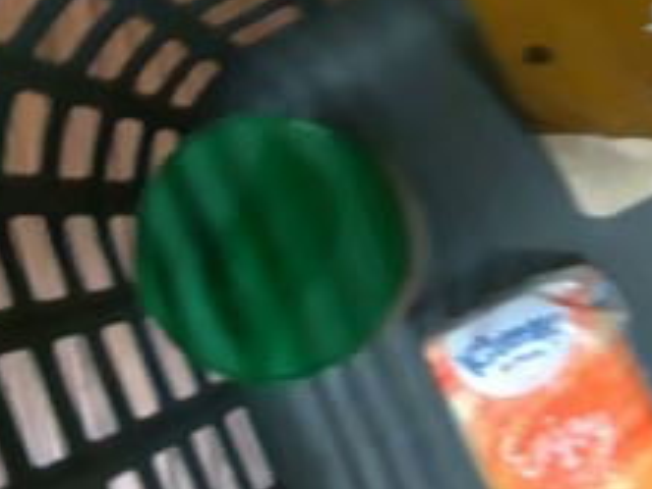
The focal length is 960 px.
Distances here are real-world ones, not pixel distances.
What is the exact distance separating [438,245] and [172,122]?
0.091m

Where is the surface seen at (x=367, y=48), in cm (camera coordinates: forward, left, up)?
(30.2, -1.3, 6.2)

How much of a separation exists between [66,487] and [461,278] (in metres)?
0.141

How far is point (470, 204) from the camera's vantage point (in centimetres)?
29.8

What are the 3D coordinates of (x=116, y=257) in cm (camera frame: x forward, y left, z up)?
(26.3, 5.7, -0.3)

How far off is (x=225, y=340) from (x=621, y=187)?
0.129m

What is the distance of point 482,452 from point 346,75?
0.123 metres

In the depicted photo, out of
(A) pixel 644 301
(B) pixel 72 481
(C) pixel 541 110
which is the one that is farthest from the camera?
(A) pixel 644 301

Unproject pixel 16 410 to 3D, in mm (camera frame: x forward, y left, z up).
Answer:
(203, 65, -35)

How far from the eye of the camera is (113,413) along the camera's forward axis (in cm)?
23.6

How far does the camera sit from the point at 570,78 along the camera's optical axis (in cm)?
23.4

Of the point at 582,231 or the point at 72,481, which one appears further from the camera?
the point at 582,231

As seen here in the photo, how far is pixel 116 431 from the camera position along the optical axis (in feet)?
0.768

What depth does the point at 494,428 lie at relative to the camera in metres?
0.269

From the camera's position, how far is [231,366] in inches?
9.17

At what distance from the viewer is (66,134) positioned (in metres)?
0.246

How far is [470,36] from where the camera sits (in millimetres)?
295

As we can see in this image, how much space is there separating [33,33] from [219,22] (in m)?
0.066

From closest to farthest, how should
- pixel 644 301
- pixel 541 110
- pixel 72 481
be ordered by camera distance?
pixel 72 481
pixel 541 110
pixel 644 301

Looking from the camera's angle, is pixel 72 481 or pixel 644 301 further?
pixel 644 301

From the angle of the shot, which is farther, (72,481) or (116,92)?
(116,92)

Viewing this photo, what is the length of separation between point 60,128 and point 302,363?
0.086m

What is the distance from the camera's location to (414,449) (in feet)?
0.995
